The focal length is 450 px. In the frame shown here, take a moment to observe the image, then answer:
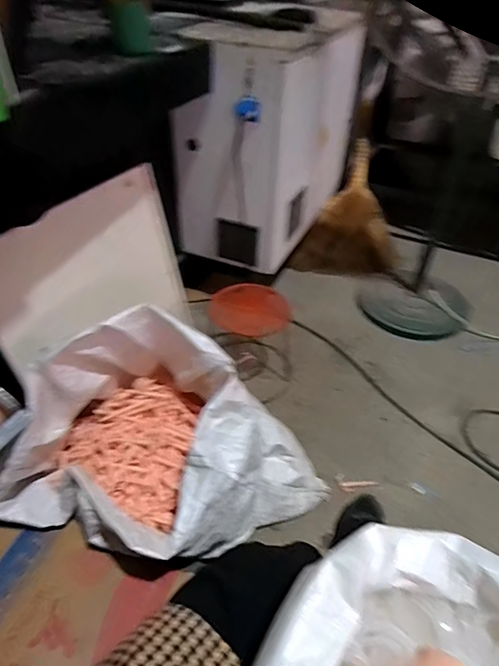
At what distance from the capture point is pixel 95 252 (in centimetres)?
108.0

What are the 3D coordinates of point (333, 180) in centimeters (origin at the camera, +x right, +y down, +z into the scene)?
(34.2, -62.4, 181.9)

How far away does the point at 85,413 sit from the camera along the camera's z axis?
94.0cm

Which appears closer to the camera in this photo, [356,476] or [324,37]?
[356,476]

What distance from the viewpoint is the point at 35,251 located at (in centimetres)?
94.8

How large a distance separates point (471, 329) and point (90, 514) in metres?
1.35

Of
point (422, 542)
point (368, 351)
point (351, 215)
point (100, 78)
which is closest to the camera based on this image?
point (422, 542)

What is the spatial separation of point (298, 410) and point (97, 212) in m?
0.75

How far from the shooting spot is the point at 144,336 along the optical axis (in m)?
0.86

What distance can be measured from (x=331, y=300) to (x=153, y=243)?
0.71 metres

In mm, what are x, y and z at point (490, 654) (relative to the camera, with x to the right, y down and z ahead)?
(250, 333, 461)

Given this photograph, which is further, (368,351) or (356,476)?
(368,351)

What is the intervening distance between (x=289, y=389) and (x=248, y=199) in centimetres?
57.0

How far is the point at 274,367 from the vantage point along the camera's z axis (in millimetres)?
1393

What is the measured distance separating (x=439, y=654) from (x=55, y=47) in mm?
1067

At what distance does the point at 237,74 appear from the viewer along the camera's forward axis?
1113 mm

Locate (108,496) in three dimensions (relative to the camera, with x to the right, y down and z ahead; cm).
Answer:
(-25.5, 29.4, 80.2)

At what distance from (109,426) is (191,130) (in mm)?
857

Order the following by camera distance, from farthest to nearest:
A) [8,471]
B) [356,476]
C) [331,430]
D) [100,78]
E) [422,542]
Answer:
[331,430] > [356,476] > [100,78] > [8,471] > [422,542]

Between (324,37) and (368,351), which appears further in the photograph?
(368,351)

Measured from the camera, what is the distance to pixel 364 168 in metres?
1.92

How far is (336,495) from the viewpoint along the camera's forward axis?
1088mm

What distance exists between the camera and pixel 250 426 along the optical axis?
79.0 centimetres
